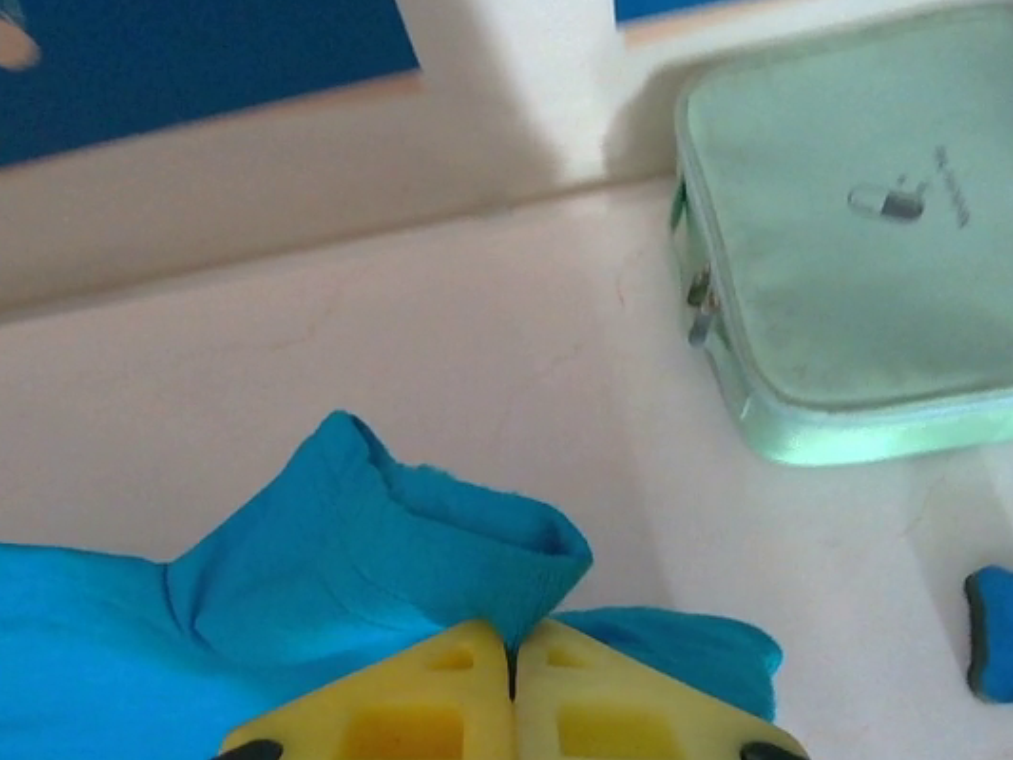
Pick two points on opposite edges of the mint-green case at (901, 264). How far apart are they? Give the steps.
Real size ~ 26.4 cm
Opposite edges: (864, 28), (931, 451)
Size in the image = sqrt((931 - 864)**2 + (451 - 28)**2) = 428 px
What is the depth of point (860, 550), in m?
0.431
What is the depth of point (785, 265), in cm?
41.6
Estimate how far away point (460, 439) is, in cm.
50.6
